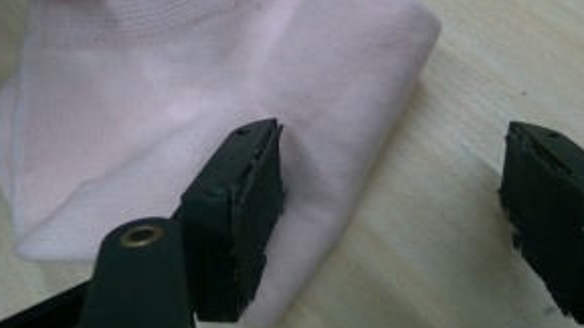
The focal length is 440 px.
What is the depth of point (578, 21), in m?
0.13
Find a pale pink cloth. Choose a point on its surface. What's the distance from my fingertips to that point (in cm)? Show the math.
Where the fingertips would meet: at (389, 153), depth ≈ 11.2 cm
Pale pink cloth: at (217, 31), depth ≈ 11.7 cm
Forward = object depth - fingertip depth = 11.7 - 11.2 = 0.5 cm
Right of the fingertips ≈ -4.6 cm
Down from the fingertips ≈ -3.2 cm
Total distance = √(forward² + right² + down²) = √(0.5² + (-4.6)² + (-3.2)²) = 5.6 cm
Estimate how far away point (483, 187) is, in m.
0.11
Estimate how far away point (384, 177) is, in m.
0.11
